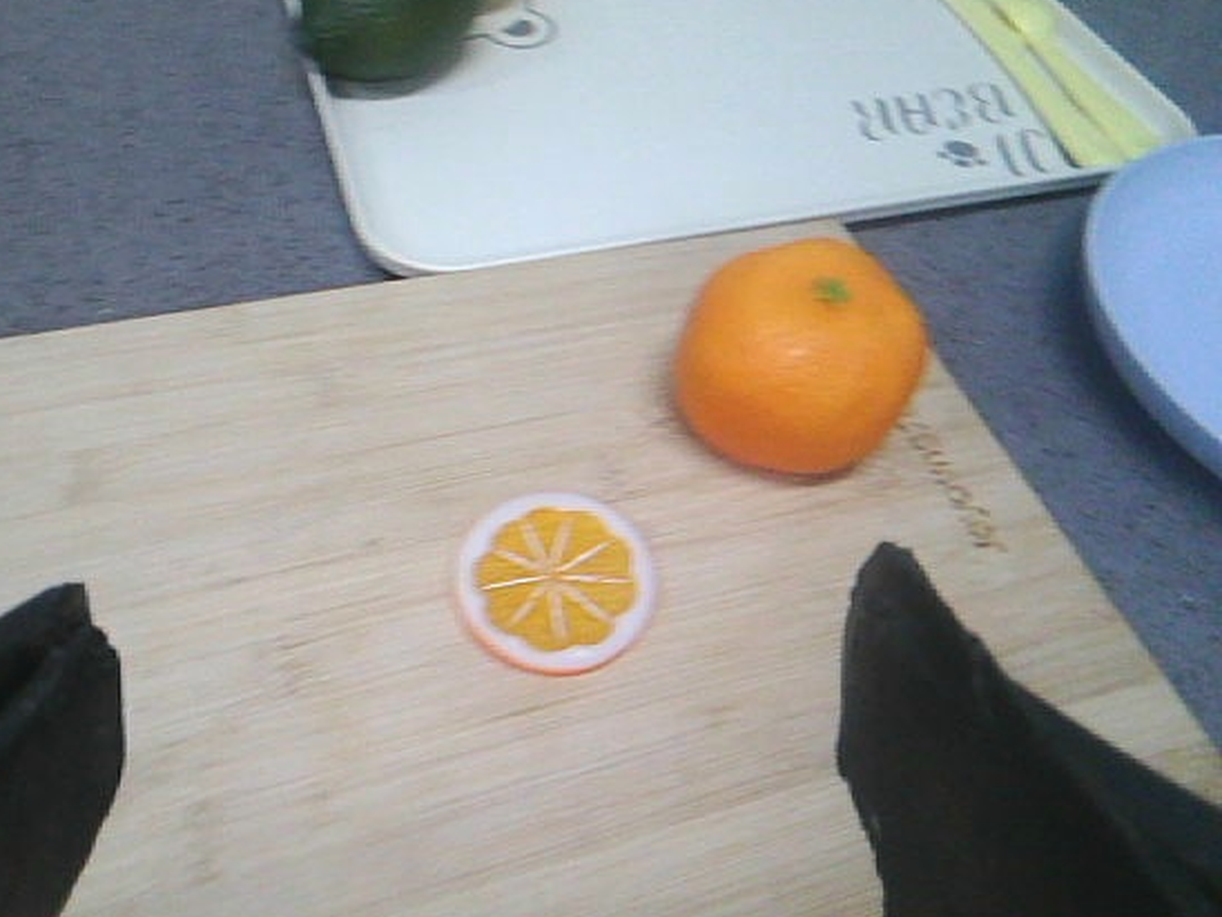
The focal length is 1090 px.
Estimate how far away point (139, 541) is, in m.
0.310
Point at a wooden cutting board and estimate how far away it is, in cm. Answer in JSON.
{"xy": [371, 819], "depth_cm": 26.7}
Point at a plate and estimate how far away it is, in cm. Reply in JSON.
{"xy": [1156, 217], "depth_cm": 44.8}
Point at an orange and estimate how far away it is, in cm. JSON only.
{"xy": [799, 367], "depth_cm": 31.2}
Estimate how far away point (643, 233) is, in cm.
43.4
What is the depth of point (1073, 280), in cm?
43.9
